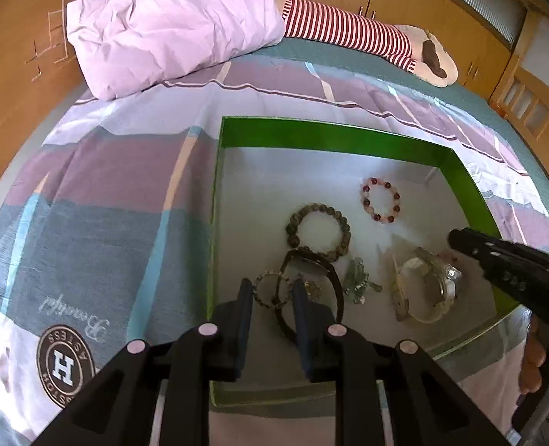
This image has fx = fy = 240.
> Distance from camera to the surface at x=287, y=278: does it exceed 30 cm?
Nope.
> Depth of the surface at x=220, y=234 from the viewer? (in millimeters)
The surface at x=220, y=234 sits about 204 mm away.
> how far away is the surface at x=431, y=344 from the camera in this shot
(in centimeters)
Somewhere near 16.8 cm.
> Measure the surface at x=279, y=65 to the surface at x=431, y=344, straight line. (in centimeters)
They're about 55.6 cm apart.
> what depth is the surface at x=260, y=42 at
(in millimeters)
Roughly 459 mm.
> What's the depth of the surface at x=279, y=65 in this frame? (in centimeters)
Maybe 44.3 cm.
